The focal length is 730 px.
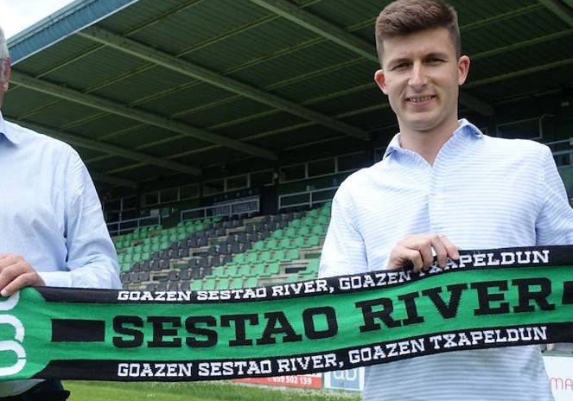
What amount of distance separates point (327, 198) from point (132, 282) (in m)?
7.37

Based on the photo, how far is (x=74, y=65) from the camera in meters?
17.8

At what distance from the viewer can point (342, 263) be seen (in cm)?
231

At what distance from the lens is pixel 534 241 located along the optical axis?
7.30 feet

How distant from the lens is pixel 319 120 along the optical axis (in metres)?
21.7

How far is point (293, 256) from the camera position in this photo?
1980 centimetres

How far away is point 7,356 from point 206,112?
1984 cm

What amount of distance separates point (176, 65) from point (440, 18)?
1588cm

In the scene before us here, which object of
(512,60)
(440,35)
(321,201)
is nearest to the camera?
(440,35)

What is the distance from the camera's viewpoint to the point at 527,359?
2.01 m

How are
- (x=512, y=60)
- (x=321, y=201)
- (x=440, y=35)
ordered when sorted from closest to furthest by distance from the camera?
(x=440, y=35) < (x=512, y=60) < (x=321, y=201)

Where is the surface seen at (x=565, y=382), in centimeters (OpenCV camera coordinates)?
(340, 222, 893)

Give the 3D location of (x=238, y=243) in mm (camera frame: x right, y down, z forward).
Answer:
(-1600, 1410, 23845)

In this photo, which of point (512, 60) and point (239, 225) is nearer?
point (512, 60)

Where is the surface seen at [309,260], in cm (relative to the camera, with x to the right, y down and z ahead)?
(59, 155, 1875)

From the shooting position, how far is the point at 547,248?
2202mm

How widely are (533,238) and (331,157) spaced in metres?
22.5

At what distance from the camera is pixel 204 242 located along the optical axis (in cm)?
2585

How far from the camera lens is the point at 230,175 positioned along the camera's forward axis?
1100 inches

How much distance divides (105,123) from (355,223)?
70.0ft

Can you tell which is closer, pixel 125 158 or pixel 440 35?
pixel 440 35

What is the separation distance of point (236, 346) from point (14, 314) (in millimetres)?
707
